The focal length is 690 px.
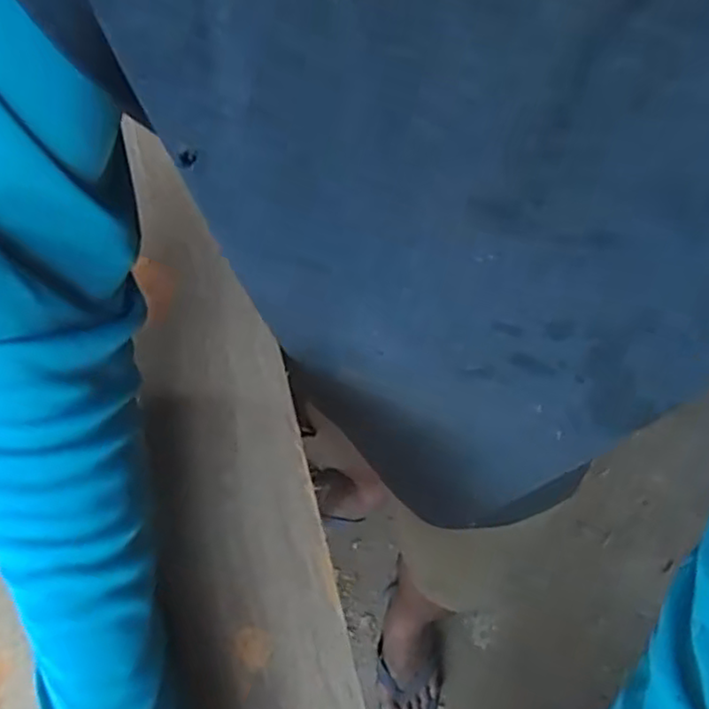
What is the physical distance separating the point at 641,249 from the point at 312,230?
12.5cm

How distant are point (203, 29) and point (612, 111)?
129 millimetres

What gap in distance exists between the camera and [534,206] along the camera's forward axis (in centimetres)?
25.3

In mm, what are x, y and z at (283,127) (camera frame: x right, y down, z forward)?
(-26, -78, 253)

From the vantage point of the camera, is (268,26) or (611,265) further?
(611,265)

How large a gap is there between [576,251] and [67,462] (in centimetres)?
22.3

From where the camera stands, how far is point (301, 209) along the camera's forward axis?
28.6cm

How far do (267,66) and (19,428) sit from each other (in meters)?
0.171

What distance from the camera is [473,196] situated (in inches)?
10.06

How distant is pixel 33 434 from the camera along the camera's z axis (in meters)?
0.280

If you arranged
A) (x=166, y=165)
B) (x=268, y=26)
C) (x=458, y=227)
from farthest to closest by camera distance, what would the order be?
(x=166, y=165)
(x=458, y=227)
(x=268, y=26)

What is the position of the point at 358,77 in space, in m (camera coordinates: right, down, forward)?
(0.000, -0.083, 0.226)

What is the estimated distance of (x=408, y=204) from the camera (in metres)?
0.268

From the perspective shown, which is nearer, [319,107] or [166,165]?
[319,107]

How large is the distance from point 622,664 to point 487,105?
4.094 ft

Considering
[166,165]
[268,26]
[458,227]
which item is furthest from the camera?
[166,165]

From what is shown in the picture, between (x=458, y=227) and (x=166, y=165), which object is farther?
(x=166, y=165)

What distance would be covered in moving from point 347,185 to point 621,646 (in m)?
1.213

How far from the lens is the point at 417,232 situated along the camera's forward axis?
283mm

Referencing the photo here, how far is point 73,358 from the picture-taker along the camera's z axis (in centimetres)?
29.8

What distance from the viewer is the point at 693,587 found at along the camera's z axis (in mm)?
296

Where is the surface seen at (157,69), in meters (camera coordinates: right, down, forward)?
(-0.070, -0.098, 0.253)

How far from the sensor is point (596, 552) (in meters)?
1.271
